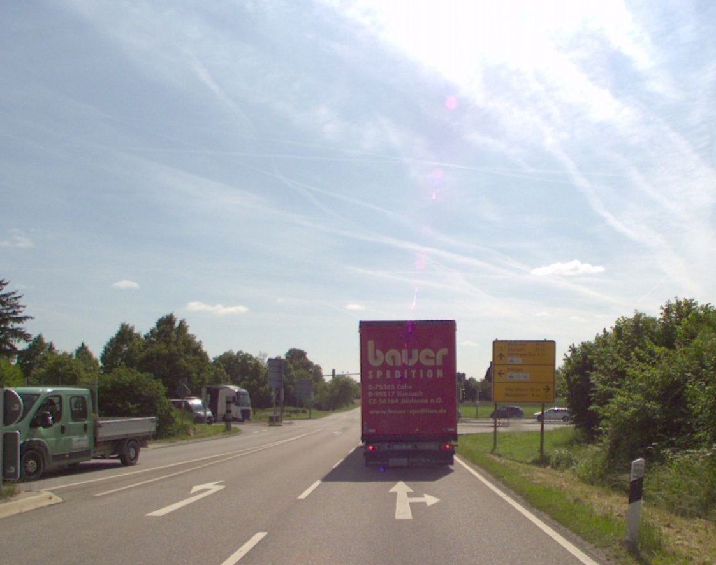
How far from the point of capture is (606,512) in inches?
315

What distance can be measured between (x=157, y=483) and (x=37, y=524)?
16.5 feet

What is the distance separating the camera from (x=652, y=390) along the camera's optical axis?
15180 mm

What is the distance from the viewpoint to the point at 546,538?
22.3 ft

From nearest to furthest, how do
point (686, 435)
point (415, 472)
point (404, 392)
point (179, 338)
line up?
point (686, 435) → point (415, 472) → point (404, 392) → point (179, 338)

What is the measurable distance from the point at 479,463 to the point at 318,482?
6.19 meters

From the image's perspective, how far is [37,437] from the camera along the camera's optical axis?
13.9 m

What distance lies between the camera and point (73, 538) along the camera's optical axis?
7075mm

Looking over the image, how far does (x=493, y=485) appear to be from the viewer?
12.0 m

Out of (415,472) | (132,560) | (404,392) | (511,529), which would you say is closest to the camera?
(132,560)

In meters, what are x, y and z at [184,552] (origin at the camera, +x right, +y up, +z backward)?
(-1.88, -2.88, -6.39)

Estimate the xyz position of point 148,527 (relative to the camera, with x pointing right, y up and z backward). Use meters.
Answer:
(-2.77, -3.19, -7.86)

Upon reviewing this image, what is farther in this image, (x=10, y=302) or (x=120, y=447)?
(x=10, y=302)

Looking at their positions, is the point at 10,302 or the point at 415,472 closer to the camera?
the point at 415,472

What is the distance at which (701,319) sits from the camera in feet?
63.0

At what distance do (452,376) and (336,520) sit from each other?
7884mm

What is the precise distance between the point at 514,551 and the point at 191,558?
344 centimetres

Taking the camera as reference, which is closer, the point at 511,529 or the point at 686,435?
the point at 511,529

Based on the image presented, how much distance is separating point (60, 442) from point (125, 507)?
20.7 ft

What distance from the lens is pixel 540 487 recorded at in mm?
10940

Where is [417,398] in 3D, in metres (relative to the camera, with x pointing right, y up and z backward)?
(1.57, -3.02, -15.91)

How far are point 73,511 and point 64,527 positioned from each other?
1.27m

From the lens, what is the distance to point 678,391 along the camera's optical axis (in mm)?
14090
